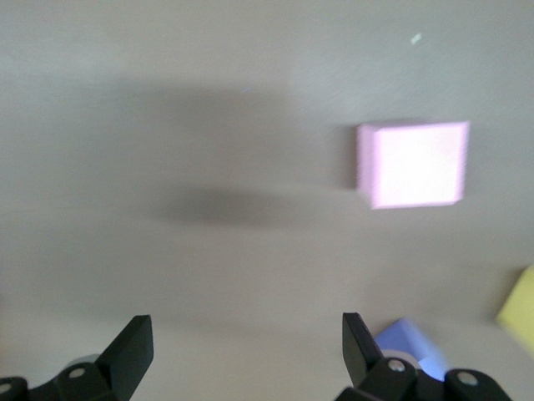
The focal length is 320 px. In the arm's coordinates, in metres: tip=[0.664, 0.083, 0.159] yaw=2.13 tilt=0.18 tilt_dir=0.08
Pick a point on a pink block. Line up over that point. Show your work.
Pink block: pixel (410, 163)
Spot straight below the gripper: (269, 218)
Error right in the picture: about 0.111 m
Error up in the picture: about 0.064 m
Picture right, in the arm's axes = (cos(yaw), sin(yaw)) = (cos(2.13), sin(2.13)) = (-0.531, 0.848)
Picture up, in the arm's axes = (-sin(yaw), cos(yaw)) = (-0.848, -0.531)
Move = error right * picture right + error up * picture up = 0.111 * (-0.531, 0.848) + 0.064 * (-0.848, -0.531) = (-0.113, 0.060) m
Target = tip + move = (0.664, 0.083) + (-0.113, 0.060) = (0.551, 0.143) m
Distance to move = sqrt((-0.113)^2 + 0.060^2) = 0.128 m
Lined up to begin with (within 0.02 m)? 0.128 >= 0.02, so no
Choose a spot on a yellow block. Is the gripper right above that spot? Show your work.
Yellow block: pixel (516, 315)
Spot straight below the gripper: (269, 218)
Error right in the picture: about 0.240 m
Error up in the picture: about -0.090 m
Picture right, in the arm's axes = (cos(yaw), sin(yaw)) = (cos(2.13), sin(2.13)) = (-0.531, 0.848)
Picture up, in the arm's axes = (-sin(yaw), cos(yaw)) = (-0.848, -0.531)
Move = error right * picture right + error up * picture up = 0.240 * (-0.531, 0.848) + (-0.090) * (-0.848, -0.531) = (-0.051, 0.251) m
Target = tip + move = (0.664, 0.083) + (-0.051, 0.251) = (0.613, 0.334) m
Distance to move = sqrt((-0.051)^2 + 0.251^2) = 0.256 m
Lined up (within 0.02 m)? 0.256 >= 0.02, so no
